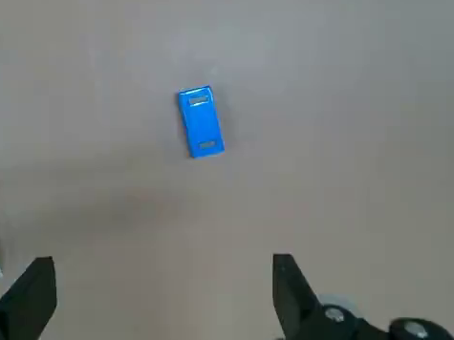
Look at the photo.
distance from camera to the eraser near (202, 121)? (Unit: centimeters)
58.7 cm.
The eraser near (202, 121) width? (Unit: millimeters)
58 mm.
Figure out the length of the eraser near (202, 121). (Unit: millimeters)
110 mm.
